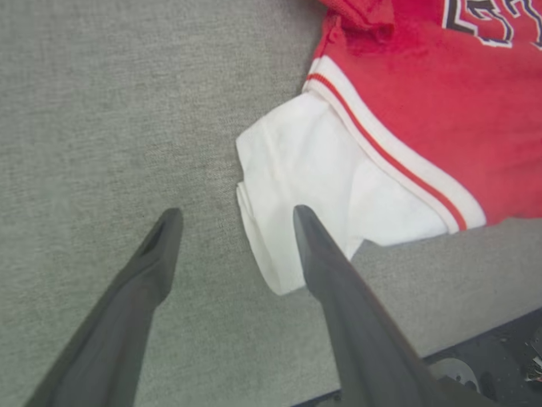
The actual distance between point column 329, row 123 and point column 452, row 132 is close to 7.0 cm.
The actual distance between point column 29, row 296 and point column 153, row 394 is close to 7.4 cm.
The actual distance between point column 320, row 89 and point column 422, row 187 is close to 6.9 cm.
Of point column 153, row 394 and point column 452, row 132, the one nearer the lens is point column 153, row 394.
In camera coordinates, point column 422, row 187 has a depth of 14.2 cm.
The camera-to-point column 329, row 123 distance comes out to 13.6 cm.
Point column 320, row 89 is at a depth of 13.6 cm.
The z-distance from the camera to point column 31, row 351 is 12.0 cm.
